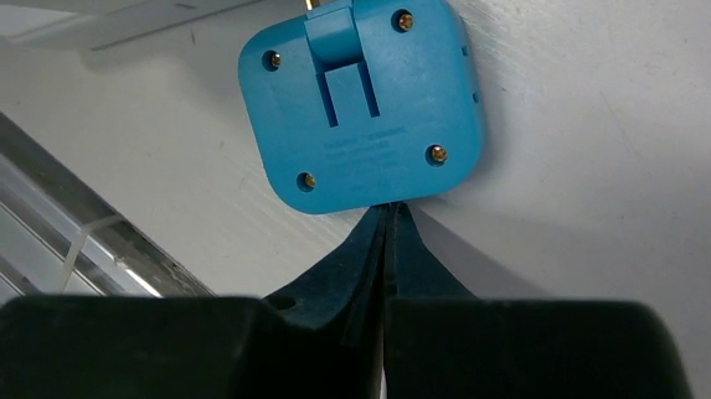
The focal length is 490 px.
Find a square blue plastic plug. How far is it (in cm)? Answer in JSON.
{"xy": [360, 86], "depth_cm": 12.8}
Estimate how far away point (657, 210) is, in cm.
12.9
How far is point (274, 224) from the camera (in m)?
0.167
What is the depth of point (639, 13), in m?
0.125
